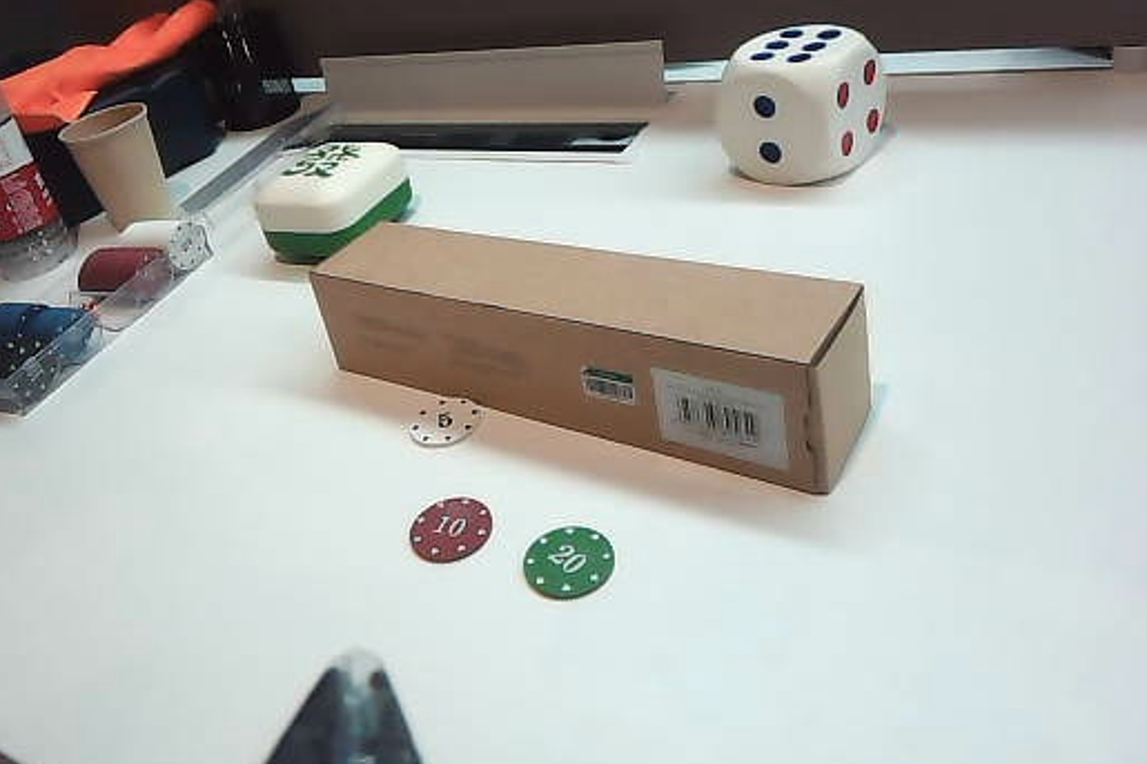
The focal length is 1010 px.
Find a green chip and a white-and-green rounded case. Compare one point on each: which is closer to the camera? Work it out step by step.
Green chip: pixel (569, 560), depth ≈ 42.8 cm
White-and-green rounded case: pixel (330, 199), depth ≈ 69.7 cm
Compare the depths: 42.8 < 69.7
Closer: green chip
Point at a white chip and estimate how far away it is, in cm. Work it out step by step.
Location: (442, 422)
Opposite edges: (410, 423), (477, 423)
Size in the image = 477 − 410 = 67 px
Actual size ≈ 3.7 cm
Distance from the camera = focal length × actual size ÷ size in the image = 1010 × 3.7 ÷ 67 = 55.8 cm
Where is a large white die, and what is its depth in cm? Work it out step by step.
Location: (798, 101)
Opposite edges: (714, 113), (887, 97)
Size in the image = √((887 − 714)² + (113 − 97)²) = 174 px
Actual size ≈ 10.9 cm
Distance from the camera = focal length × actual size ÷ size in the image = 1010 × 10.9 ÷ 174 = 63.3 cm
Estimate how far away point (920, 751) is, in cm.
32.3
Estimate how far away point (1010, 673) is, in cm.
33.8
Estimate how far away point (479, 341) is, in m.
0.51
